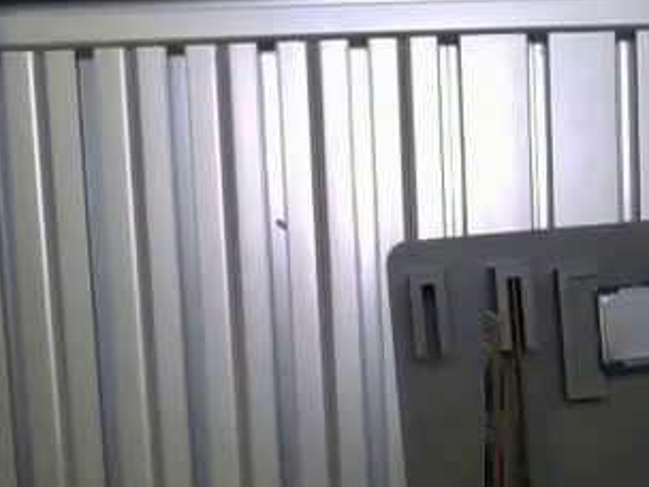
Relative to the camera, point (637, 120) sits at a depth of 14 in.
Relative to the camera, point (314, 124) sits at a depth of 15 in.
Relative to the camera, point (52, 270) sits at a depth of 15 in.
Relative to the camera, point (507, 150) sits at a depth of 15 in.
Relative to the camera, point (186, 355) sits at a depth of 15 in.
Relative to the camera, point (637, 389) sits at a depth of 14 in.
